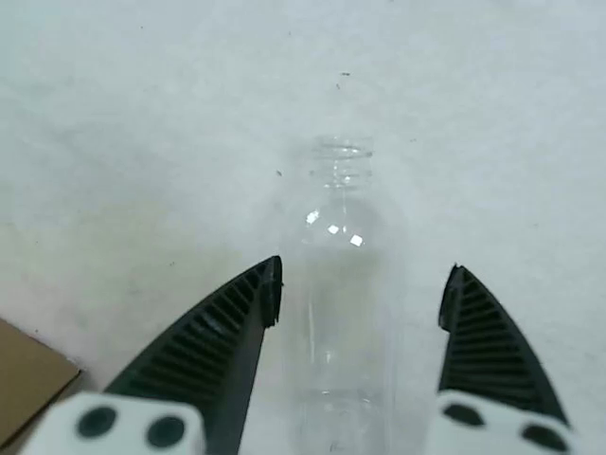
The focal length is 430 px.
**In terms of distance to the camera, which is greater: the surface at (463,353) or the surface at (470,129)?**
the surface at (470,129)

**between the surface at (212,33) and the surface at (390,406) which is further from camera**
the surface at (390,406)

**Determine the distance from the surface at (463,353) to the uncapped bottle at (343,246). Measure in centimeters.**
roughly 8.6 centimeters

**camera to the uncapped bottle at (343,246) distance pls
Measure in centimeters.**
roughly 17.5 centimeters

